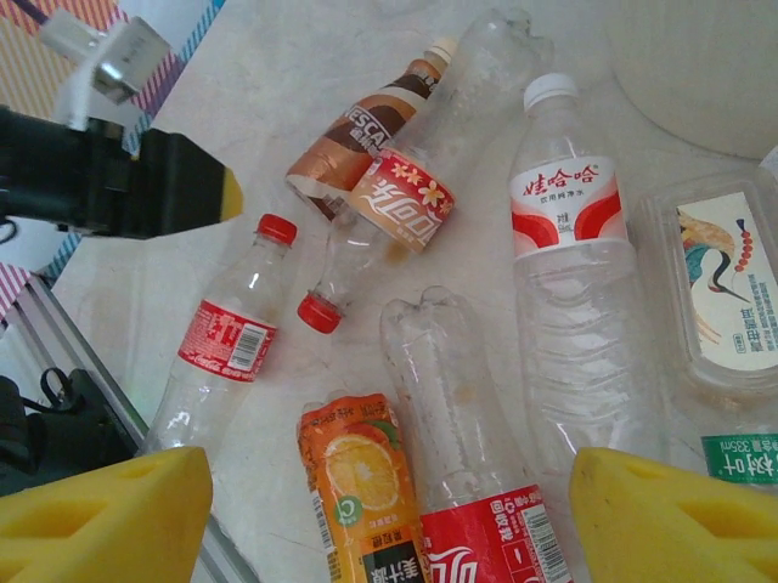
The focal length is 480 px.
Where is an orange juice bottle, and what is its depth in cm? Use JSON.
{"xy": [360, 486], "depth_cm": 25.8}
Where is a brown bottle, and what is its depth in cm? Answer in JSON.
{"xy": [333, 164], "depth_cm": 33.3}
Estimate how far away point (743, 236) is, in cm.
20.0
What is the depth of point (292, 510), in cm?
33.7
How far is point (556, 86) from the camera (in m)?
0.280
